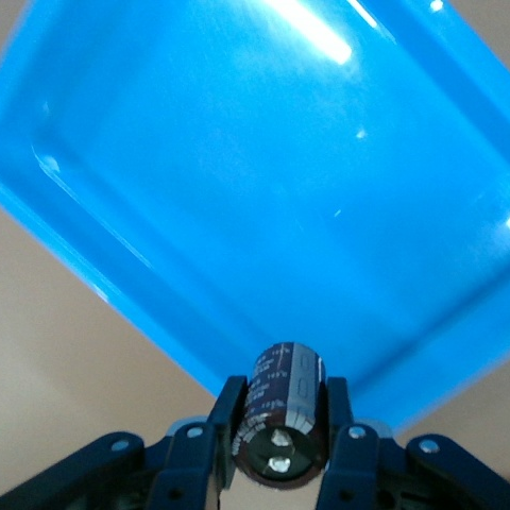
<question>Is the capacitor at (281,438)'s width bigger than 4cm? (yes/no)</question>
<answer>no</answer>
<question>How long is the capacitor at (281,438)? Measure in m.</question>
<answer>0.049</answer>
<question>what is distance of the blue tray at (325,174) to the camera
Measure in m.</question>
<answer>0.258</answer>
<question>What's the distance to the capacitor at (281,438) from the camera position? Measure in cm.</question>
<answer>12.3</answer>
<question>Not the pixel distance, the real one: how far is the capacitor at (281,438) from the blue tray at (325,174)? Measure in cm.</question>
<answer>17.3</answer>
